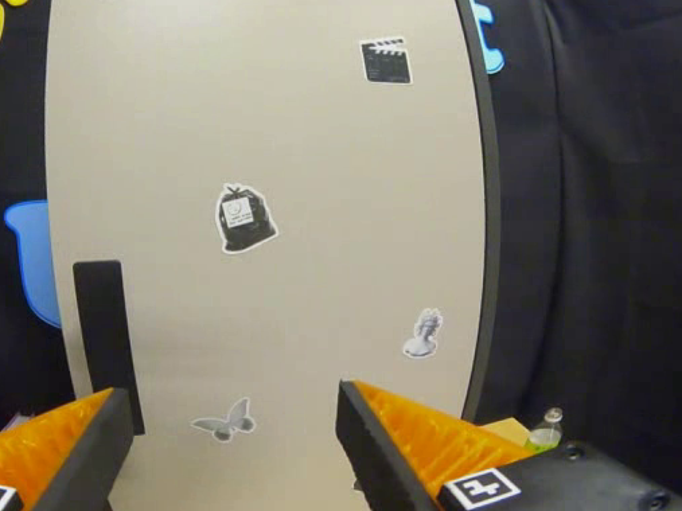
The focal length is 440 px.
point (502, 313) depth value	111.1 centimetres
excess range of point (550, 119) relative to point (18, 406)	32.5 centimetres
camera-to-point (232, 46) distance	27.7 centimetres
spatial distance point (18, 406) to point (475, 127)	102.2 centimetres
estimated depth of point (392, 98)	33.9 centimetres
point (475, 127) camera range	37.9 centimetres
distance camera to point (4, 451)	8.5 centimetres
